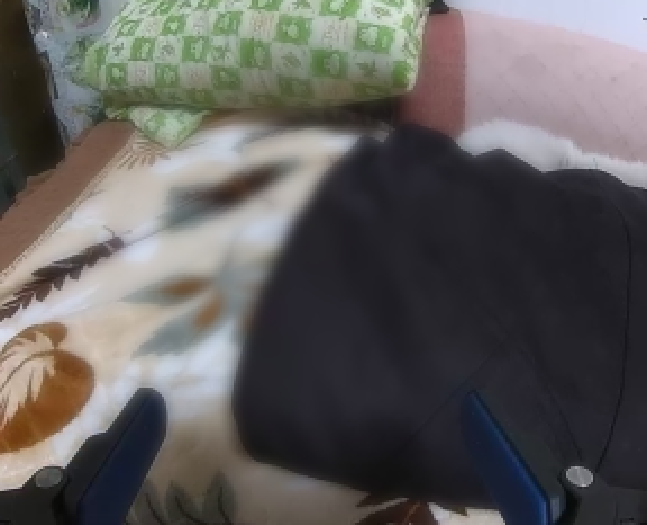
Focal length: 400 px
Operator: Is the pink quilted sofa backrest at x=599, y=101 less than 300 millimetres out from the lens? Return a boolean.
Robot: False
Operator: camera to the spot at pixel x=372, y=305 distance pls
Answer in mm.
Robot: 186 millimetres
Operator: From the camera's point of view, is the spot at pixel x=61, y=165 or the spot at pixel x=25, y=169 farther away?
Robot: The spot at pixel x=25, y=169
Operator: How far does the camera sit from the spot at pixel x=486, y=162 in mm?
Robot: 246 millimetres
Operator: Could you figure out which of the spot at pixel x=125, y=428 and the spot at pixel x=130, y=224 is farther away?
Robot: The spot at pixel x=130, y=224
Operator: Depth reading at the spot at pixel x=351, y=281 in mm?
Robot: 198 millimetres
